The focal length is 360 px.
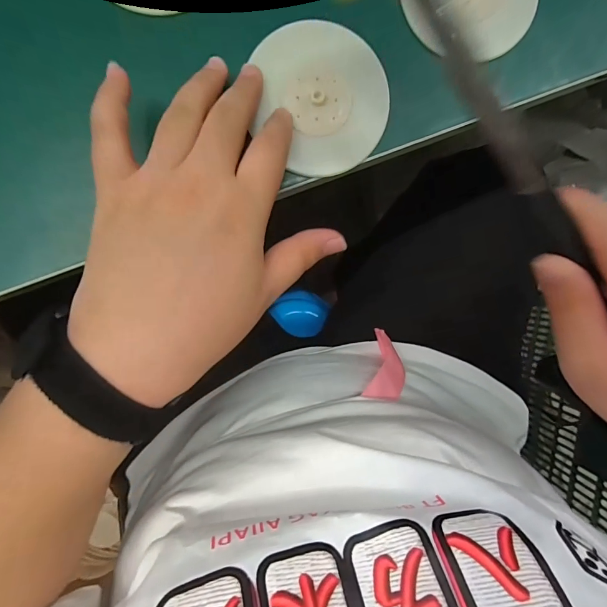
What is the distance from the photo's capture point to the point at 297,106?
0.215 metres

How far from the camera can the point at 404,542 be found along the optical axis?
168 mm

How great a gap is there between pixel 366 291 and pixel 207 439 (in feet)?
0.865

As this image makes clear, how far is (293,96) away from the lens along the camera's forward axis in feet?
0.703

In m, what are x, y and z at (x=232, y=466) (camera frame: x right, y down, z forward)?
(-0.048, 0.109, 0.242)

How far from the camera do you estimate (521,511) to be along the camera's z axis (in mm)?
178

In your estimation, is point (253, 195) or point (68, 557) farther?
point (68, 557)

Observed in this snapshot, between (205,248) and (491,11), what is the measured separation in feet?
0.756

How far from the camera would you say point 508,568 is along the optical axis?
154 millimetres

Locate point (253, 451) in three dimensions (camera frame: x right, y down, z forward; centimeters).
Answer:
(-3.4, 10.2, 24.9)

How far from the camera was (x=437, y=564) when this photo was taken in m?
0.159

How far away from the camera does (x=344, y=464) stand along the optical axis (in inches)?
8.53

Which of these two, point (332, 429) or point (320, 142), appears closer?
point (320, 142)

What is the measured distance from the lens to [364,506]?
198mm

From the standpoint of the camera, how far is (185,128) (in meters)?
0.171

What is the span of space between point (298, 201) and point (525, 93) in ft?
1.719

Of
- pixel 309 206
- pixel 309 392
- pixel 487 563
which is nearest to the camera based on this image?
pixel 487 563

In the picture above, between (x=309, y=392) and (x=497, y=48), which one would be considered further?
(x=309, y=392)

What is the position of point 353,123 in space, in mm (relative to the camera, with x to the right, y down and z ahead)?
(30, -109, 220)

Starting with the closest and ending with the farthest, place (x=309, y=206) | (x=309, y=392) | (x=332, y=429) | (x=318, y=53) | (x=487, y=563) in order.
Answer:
1. (x=487, y=563)
2. (x=318, y=53)
3. (x=332, y=429)
4. (x=309, y=392)
5. (x=309, y=206)

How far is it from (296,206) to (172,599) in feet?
2.176

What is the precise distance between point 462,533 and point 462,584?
0.020m
